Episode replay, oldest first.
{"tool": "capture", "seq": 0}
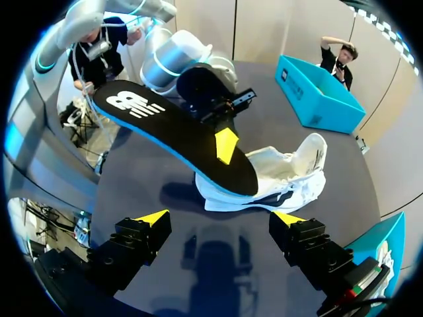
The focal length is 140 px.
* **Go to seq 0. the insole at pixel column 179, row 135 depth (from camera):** 12.4 centimetres
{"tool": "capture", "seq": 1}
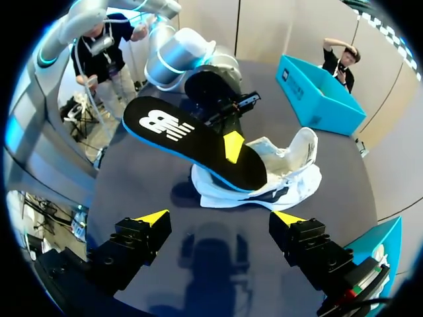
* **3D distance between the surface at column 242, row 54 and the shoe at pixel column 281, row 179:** 160.8 centimetres
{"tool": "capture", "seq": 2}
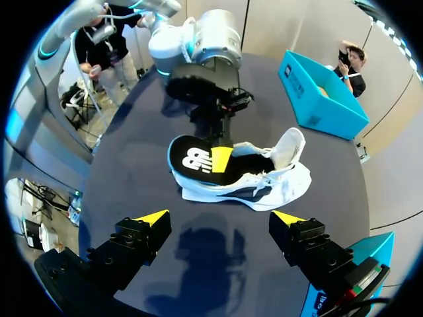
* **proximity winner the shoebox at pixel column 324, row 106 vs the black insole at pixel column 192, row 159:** the black insole
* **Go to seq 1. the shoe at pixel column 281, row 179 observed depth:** 20.7 centimetres
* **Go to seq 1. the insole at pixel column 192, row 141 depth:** 14.1 centimetres
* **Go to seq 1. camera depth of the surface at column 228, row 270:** 21.1 centimetres
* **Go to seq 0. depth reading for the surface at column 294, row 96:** 43.1 centimetres
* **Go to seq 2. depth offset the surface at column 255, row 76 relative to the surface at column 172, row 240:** 26.2 centimetres
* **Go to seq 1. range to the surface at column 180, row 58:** 23.8 centimetres
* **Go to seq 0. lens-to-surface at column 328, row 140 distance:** 38.4 centimetres
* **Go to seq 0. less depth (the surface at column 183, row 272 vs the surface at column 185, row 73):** the surface at column 185, row 73
